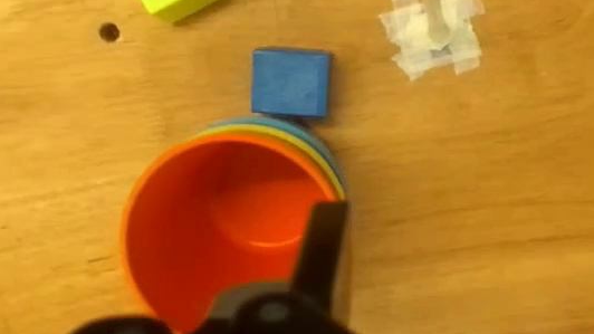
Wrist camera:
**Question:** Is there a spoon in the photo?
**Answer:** No

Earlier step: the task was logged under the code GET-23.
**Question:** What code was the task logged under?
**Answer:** GET-23

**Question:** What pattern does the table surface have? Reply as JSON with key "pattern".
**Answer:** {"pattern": "wood grain"}

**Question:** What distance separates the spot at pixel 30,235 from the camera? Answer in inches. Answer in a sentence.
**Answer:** I'd say 16.8 inches.

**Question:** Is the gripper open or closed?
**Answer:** Can't tell from this view

